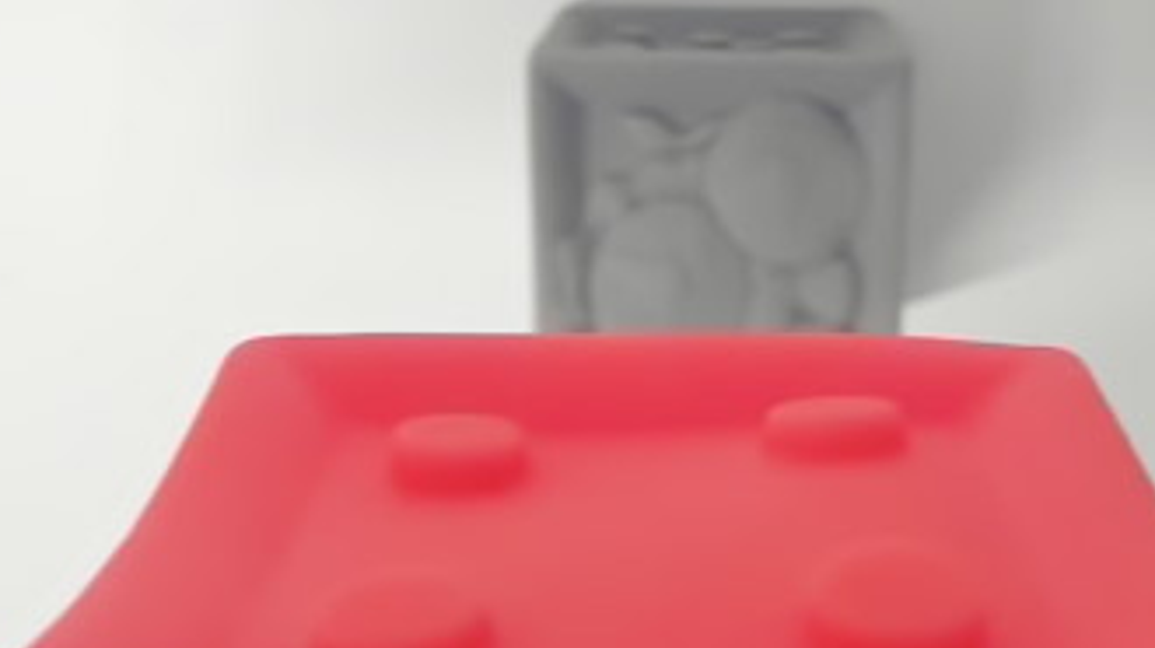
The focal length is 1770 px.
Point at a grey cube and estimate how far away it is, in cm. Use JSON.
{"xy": [715, 145], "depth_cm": 24.8}
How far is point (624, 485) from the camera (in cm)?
9.4
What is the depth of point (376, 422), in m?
0.103
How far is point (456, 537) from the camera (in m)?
0.089
